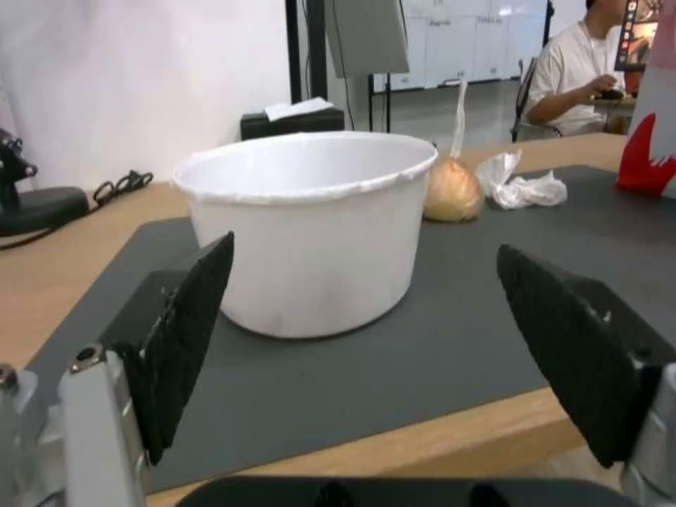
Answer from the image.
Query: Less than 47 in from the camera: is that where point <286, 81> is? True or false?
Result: True
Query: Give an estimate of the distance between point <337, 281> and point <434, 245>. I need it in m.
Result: 0.179 m
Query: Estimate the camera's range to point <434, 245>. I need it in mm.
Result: 379 mm
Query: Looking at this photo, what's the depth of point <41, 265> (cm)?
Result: 39.7 cm
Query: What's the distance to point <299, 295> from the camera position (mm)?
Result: 238 mm
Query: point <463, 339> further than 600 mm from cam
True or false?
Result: False
